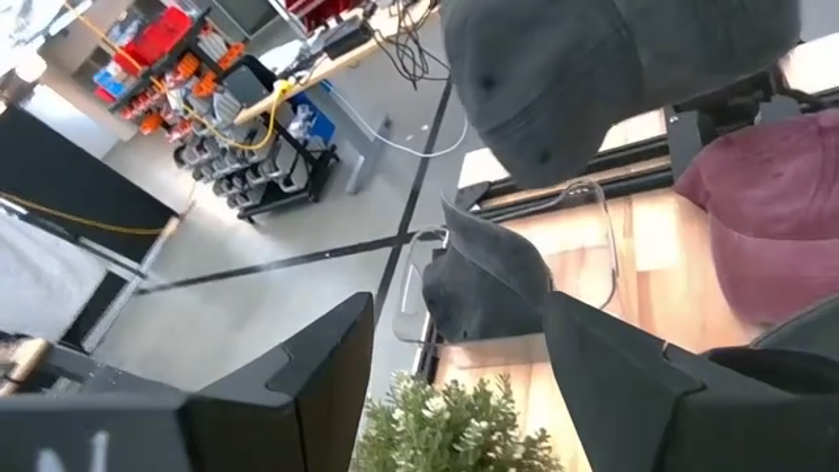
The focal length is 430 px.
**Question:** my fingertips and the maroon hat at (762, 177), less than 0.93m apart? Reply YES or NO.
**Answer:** YES

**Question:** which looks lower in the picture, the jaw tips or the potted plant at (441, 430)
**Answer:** The potted plant at (441, 430)

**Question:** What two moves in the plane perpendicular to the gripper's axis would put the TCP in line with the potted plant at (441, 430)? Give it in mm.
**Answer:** Right by 2mm; down by 173mm

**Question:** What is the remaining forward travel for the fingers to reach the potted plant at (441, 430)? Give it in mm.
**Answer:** 138mm

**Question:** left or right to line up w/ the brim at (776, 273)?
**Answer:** Right

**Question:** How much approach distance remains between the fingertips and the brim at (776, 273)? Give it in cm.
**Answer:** 24.1cm

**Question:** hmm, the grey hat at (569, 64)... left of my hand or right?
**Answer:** Right

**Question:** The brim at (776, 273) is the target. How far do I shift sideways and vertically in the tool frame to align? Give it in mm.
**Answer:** Right by 300mm; down by 98mm

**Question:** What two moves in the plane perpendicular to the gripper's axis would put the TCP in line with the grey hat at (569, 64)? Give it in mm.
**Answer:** Right by 81mm; up by 68mm

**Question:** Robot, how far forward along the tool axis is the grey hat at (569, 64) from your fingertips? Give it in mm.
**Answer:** 189mm

